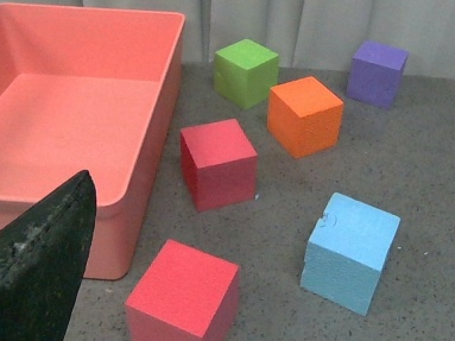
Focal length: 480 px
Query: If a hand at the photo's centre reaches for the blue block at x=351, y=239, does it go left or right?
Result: Right
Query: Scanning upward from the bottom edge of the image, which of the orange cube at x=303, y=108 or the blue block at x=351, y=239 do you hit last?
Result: The orange cube
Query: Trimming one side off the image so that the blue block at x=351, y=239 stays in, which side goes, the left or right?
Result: Left
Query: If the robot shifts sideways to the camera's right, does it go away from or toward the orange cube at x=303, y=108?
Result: Toward
